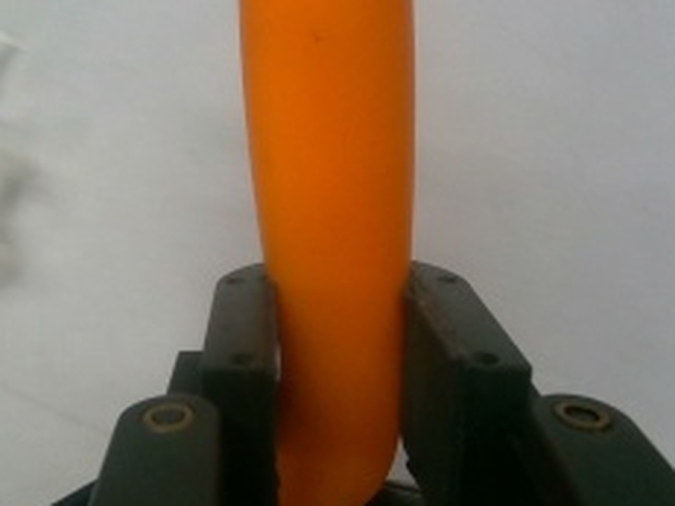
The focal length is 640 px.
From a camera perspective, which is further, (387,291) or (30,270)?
(30,270)

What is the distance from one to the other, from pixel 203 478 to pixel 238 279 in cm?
4.8

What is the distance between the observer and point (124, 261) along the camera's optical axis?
7.35 inches

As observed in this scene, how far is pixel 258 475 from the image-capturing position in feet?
0.250

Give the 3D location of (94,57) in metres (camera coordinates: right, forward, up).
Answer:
(-0.082, 0.209, 0.066)

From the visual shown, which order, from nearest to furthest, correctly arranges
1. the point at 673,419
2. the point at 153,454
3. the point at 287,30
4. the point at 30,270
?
1. the point at 153,454
2. the point at 287,30
3. the point at 673,419
4. the point at 30,270

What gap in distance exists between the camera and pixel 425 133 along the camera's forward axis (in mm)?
177

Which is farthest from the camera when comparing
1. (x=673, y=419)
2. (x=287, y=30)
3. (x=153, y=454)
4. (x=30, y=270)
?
(x=30, y=270)

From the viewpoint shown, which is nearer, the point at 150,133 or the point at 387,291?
the point at 387,291

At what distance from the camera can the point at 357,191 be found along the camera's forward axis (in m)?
0.089

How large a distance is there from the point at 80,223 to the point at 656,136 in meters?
0.162

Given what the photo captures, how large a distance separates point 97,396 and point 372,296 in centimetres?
11.7

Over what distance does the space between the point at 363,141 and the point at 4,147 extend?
0.169 meters

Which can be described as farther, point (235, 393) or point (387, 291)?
point (387, 291)

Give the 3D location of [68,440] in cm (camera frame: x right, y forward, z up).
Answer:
(-7.8, 17.5, -5.4)

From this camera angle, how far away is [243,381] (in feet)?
0.242

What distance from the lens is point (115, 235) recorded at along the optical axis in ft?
0.622

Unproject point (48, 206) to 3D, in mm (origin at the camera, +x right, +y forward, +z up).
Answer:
(-93, 198, 15)

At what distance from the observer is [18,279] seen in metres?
0.193

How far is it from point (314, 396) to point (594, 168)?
10.4cm

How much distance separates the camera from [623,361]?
151 millimetres

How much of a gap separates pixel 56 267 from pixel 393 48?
5.70 inches

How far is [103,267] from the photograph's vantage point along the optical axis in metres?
0.188
